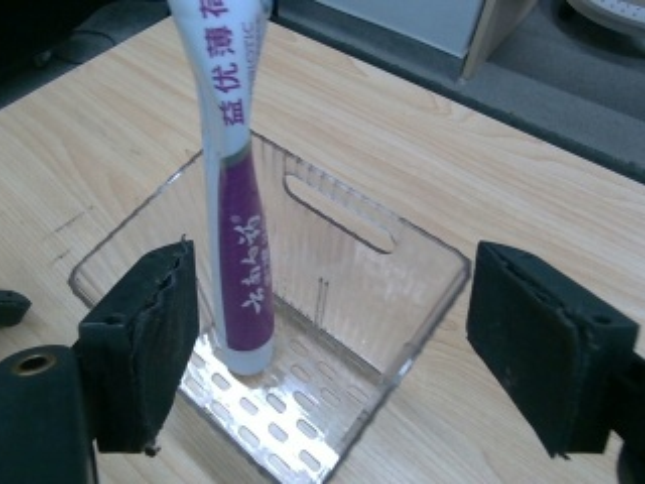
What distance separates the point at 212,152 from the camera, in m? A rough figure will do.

0.14 m

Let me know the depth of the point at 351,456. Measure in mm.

216 mm

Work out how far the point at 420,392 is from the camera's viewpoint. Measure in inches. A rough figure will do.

9 in

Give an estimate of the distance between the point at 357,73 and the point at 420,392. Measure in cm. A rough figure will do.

28 cm

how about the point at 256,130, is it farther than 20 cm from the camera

yep

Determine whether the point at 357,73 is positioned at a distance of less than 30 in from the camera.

yep

